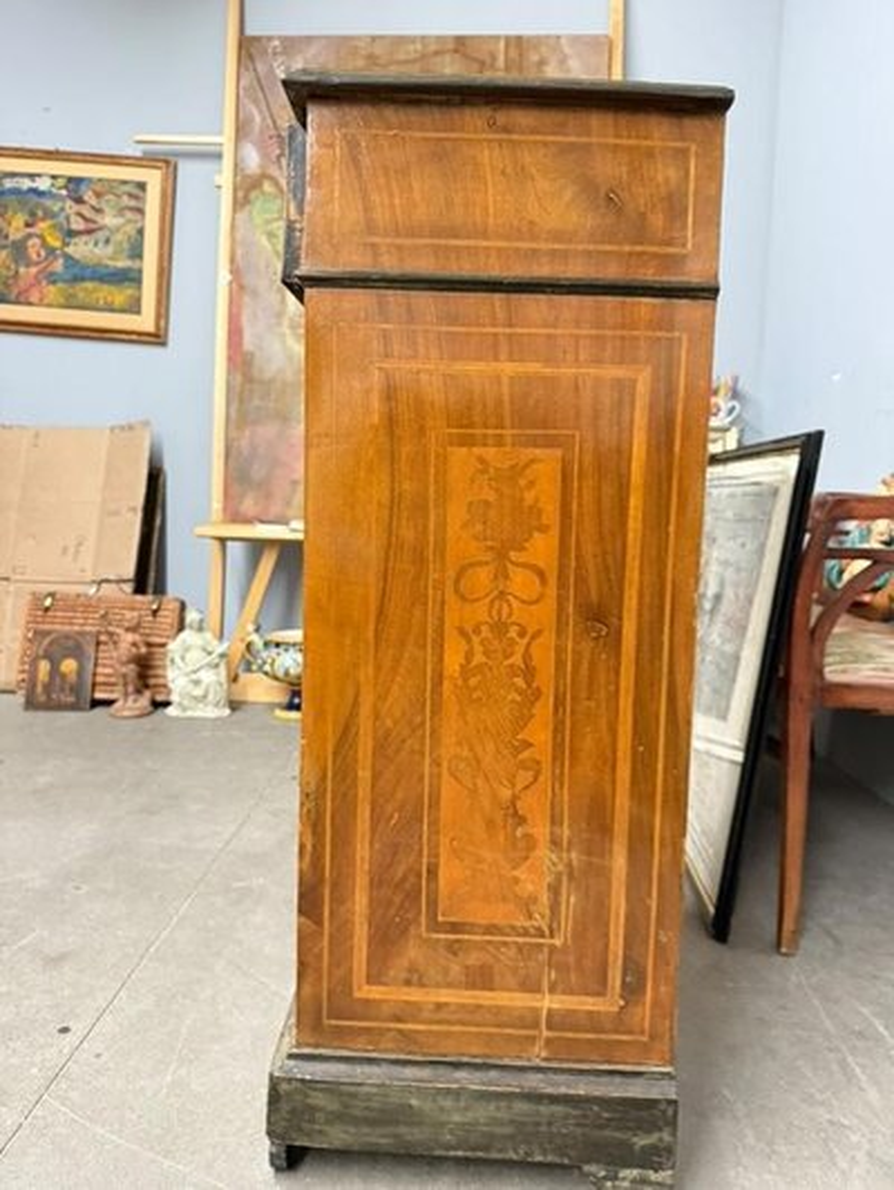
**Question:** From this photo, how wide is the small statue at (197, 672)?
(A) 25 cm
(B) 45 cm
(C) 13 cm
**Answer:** C

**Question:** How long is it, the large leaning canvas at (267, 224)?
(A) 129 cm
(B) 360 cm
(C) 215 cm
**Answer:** A

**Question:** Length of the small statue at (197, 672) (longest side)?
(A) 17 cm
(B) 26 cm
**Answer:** B

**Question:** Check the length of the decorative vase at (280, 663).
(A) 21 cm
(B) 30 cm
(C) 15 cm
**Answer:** A

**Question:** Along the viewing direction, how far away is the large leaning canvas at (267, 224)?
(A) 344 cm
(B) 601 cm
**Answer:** A

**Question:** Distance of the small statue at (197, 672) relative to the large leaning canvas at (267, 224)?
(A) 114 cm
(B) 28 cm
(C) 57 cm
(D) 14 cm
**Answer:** A

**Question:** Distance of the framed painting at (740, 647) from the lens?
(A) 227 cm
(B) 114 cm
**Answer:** A

